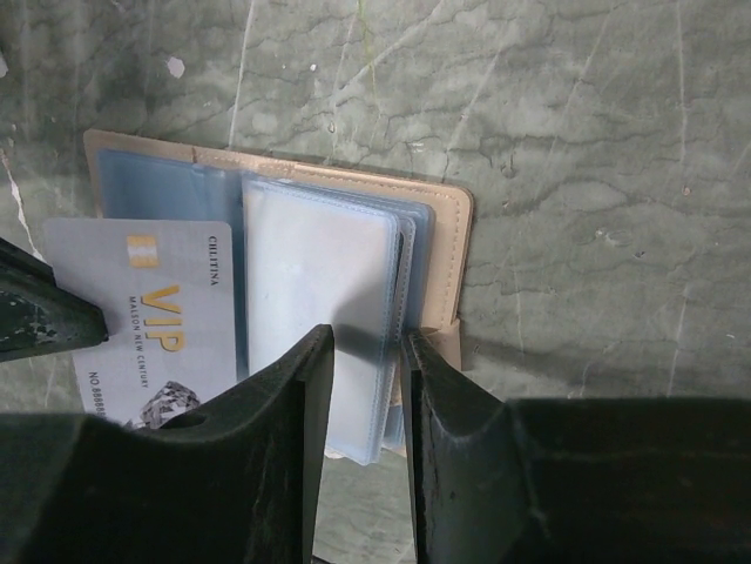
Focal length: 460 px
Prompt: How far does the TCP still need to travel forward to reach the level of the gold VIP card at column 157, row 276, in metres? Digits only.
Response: 0.015

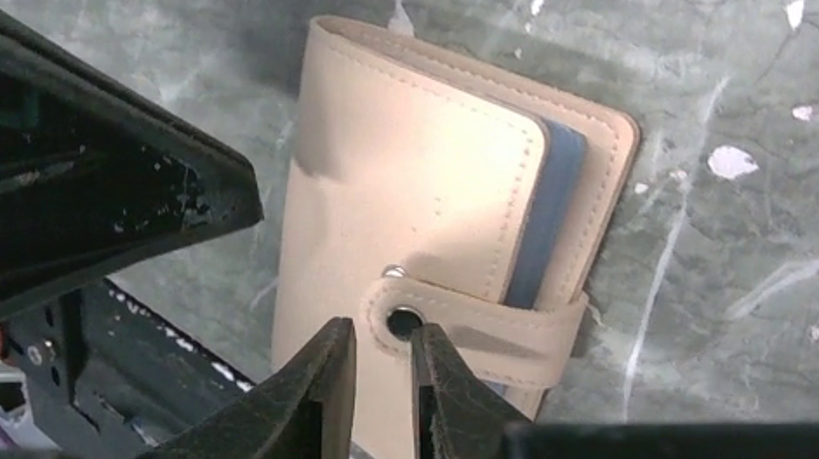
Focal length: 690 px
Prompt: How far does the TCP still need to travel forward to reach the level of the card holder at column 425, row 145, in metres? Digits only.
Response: 0.028

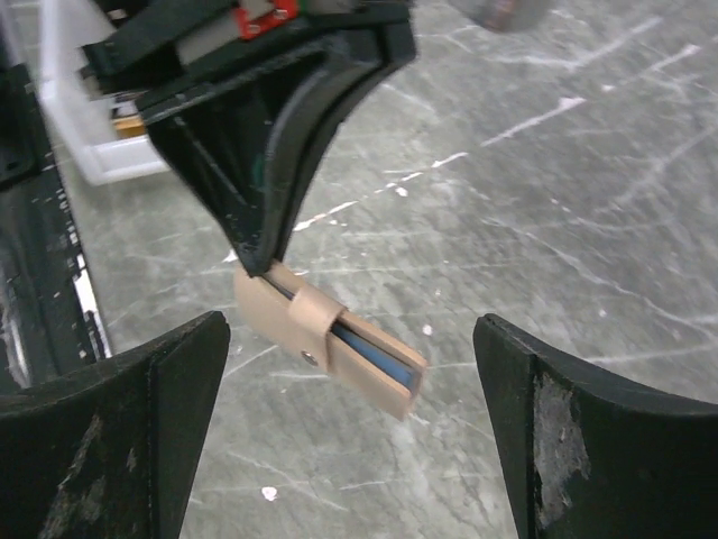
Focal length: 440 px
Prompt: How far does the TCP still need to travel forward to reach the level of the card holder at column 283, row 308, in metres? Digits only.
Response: 0.032

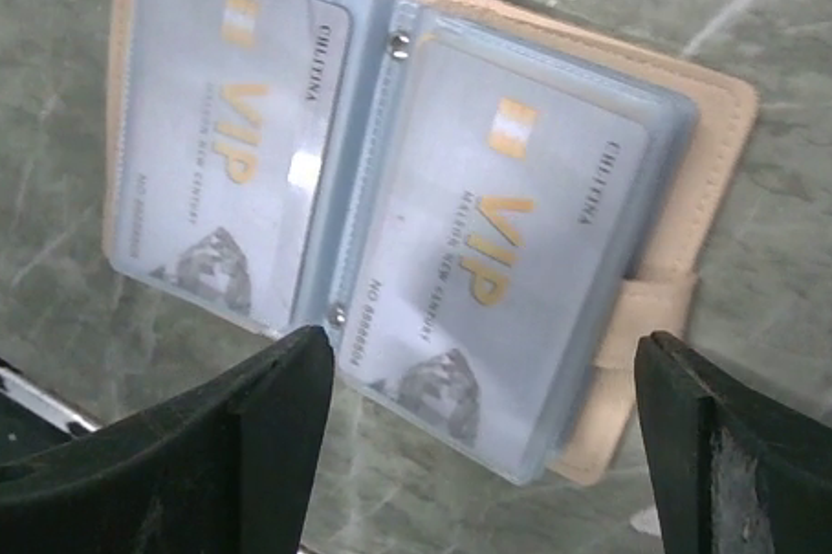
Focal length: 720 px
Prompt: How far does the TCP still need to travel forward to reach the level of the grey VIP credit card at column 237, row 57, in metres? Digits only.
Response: 0.067

